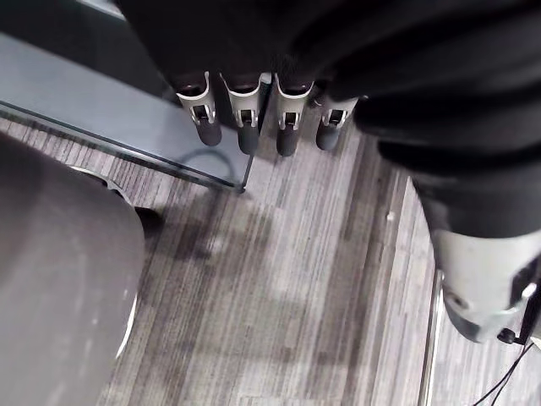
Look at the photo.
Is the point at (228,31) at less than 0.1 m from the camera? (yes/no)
Yes.
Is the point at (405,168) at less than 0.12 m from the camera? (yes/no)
Yes.
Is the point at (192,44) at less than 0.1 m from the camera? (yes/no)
Yes.
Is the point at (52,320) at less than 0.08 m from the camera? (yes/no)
No.
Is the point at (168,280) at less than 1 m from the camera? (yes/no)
Yes.
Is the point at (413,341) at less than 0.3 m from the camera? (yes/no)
No.
